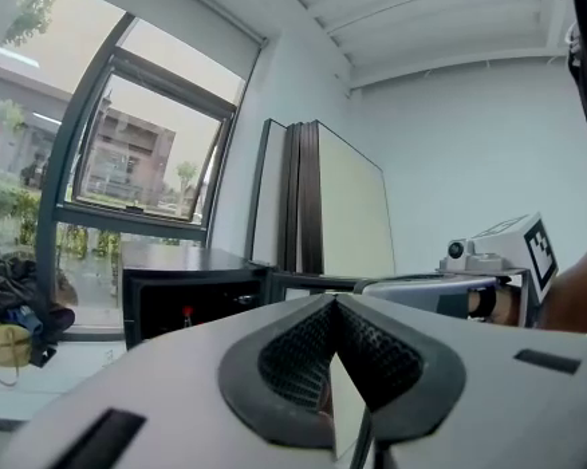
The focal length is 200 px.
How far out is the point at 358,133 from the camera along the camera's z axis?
1.743 metres

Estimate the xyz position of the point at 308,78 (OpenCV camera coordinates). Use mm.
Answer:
(80, -1264, 1351)

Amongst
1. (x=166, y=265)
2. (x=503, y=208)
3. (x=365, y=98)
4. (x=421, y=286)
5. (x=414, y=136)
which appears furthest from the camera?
(x=365, y=98)

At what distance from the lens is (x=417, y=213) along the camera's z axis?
1368mm

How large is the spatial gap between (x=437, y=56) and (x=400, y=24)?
44.2 centimetres

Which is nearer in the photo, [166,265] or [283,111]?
[166,265]

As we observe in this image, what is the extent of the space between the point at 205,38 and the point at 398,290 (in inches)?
65.88

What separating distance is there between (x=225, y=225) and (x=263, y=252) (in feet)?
0.886

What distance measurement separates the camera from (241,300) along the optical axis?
0.616 meters

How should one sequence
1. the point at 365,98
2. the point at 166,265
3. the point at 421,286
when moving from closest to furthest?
the point at 421,286 < the point at 166,265 < the point at 365,98

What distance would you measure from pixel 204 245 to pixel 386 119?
1836 millimetres

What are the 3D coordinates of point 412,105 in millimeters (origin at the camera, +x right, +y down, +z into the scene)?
(1035, -1147, 1364)

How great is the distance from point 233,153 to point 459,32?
2061 millimetres

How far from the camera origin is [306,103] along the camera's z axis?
1365mm

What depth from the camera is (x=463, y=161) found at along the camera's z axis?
1.110 meters

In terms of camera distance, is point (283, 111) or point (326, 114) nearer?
point (283, 111)

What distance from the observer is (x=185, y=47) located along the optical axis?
919 millimetres

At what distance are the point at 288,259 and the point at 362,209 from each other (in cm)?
55.9

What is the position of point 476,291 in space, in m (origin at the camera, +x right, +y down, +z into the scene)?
(0.127, 0.047, 0.109)

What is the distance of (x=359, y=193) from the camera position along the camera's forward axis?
1.222 metres

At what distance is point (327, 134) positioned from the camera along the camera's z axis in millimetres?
1050

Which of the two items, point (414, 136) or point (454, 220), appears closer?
point (454, 220)

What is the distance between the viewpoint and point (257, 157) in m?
1.131
